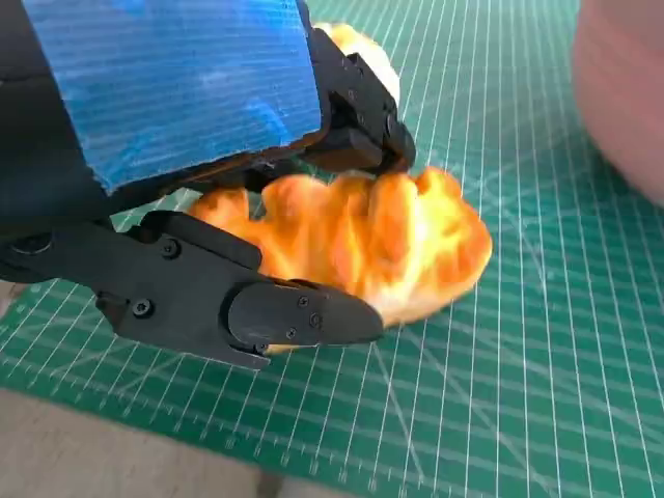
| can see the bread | True |
